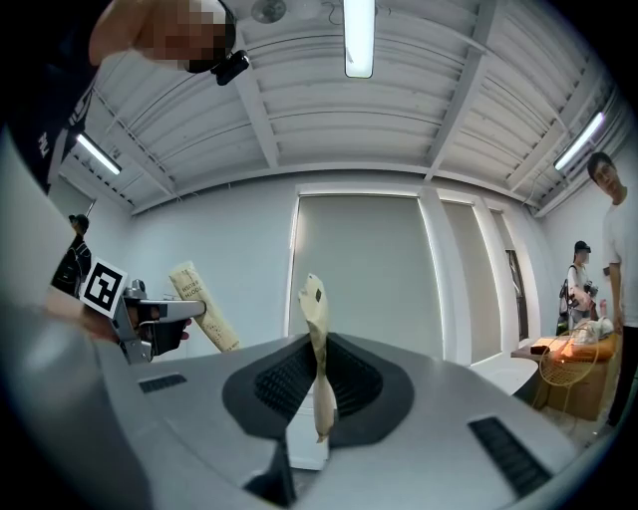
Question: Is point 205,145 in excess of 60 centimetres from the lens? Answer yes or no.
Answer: yes

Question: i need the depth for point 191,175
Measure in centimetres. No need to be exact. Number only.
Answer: 174

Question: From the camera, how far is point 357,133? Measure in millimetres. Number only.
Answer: 1388

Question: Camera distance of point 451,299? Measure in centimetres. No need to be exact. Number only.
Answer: 120

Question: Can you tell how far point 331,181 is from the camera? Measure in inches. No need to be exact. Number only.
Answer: 68

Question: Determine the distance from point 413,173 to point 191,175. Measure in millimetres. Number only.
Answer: 3256

